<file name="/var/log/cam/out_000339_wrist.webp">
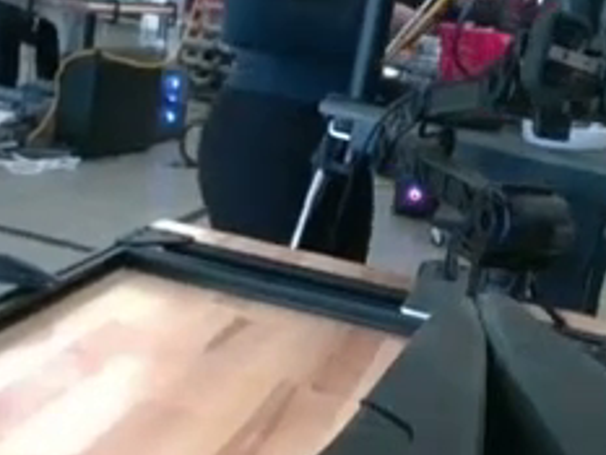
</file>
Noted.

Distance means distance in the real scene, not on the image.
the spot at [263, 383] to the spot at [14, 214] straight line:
344.7 cm
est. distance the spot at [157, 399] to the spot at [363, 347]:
20.9 cm
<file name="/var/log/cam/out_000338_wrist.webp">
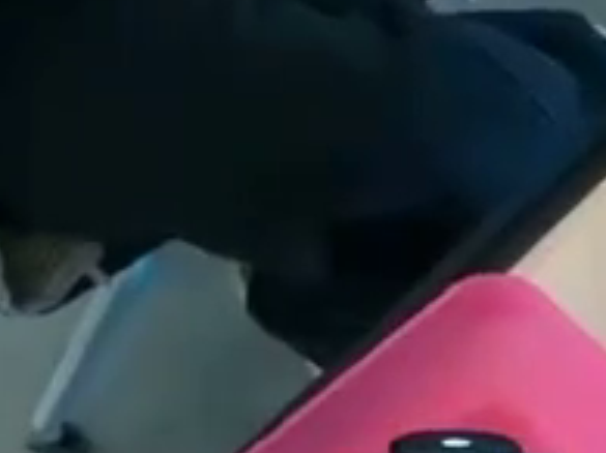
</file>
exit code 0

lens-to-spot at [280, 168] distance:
73.2 cm
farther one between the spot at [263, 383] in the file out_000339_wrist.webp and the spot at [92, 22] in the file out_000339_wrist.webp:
the spot at [92, 22] in the file out_000339_wrist.webp
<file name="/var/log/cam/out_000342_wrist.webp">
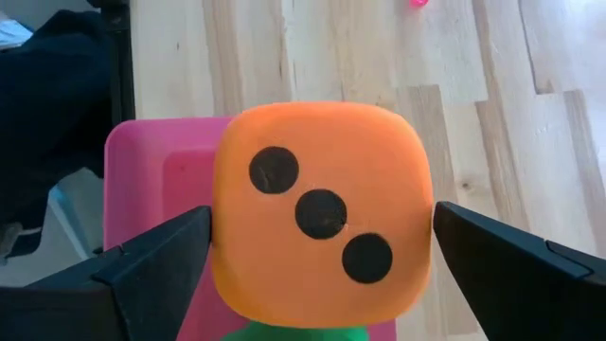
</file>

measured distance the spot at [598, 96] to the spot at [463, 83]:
12.4 cm
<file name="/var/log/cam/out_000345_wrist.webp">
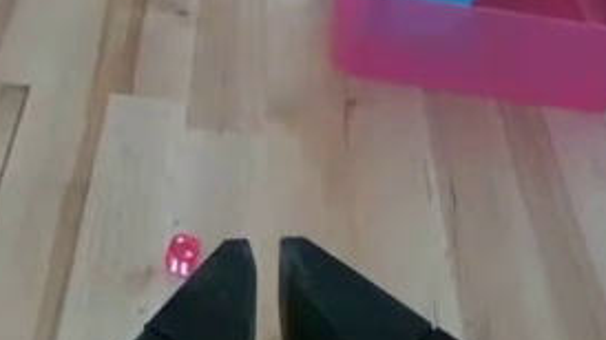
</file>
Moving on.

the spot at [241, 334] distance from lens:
7.4 cm
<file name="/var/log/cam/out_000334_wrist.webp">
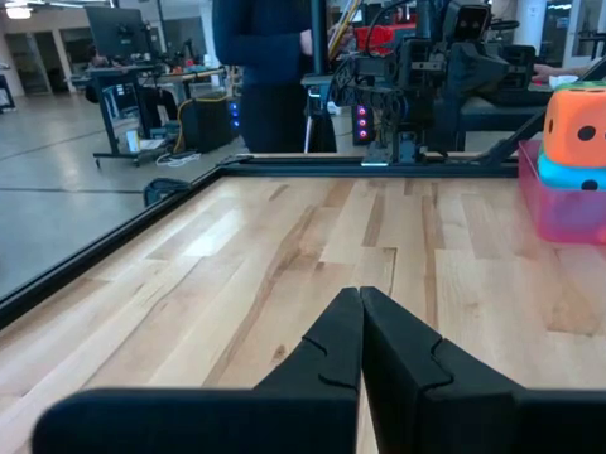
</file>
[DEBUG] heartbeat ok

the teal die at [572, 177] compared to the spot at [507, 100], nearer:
the teal die at [572, 177]
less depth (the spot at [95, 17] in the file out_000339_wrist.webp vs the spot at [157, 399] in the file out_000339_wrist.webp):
the spot at [157, 399] in the file out_000339_wrist.webp
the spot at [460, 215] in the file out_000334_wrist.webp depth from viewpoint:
55.6 cm
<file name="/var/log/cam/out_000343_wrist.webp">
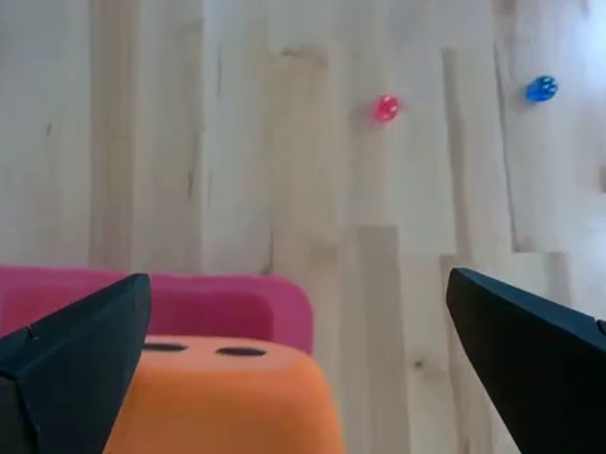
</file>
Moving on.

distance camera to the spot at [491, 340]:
9.4 cm
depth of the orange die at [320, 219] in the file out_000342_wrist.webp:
10.3 cm
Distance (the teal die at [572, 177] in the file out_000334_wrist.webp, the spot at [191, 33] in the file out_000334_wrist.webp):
553.7 cm
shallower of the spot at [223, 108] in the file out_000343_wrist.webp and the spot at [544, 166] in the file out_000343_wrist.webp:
the spot at [223, 108] in the file out_000343_wrist.webp
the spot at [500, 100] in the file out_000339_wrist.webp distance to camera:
74.5 cm
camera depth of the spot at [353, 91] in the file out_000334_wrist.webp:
84.4 cm
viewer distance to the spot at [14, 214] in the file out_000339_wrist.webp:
388.0 cm
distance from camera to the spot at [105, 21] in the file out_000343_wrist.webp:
26.7 cm
